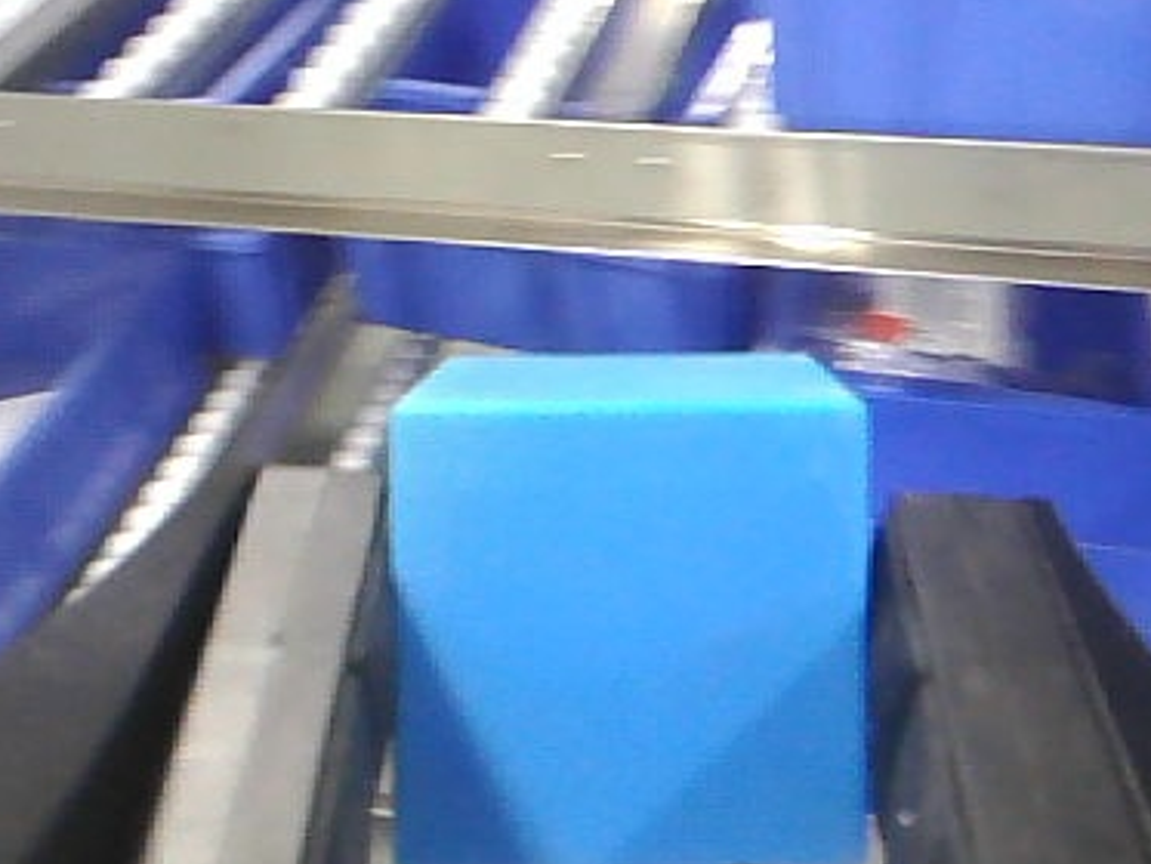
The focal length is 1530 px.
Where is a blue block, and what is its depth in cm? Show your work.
Location: (627, 535)
Opposite edges: (402, 614), (865, 614)
Size in pixels = 865 - 402 = 463 px
True size: about 3.4 cm
Distance from the camera = focal length * true size / size in pixels = 1530 * 3.4 / 463 = 11.2 cm
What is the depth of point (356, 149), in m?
0.954
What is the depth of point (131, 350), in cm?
137.5
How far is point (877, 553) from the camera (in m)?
0.113
